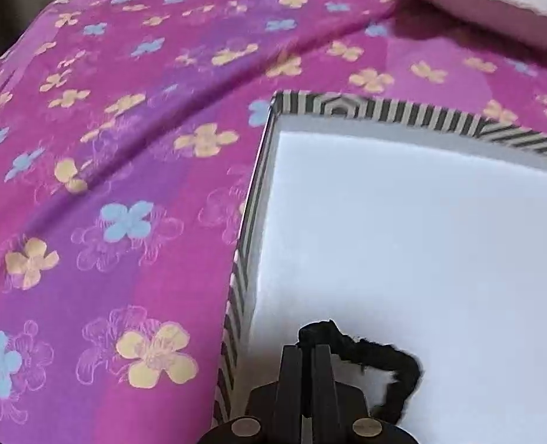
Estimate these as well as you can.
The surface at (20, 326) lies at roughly 7 inches from the camera.
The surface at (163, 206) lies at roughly 9 inches from the camera.
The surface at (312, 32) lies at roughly 13 inches from the camera.
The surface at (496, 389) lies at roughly 6 inches from the camera.
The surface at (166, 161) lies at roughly 10 inches from the camera.
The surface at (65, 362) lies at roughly 6 inches from the camera.
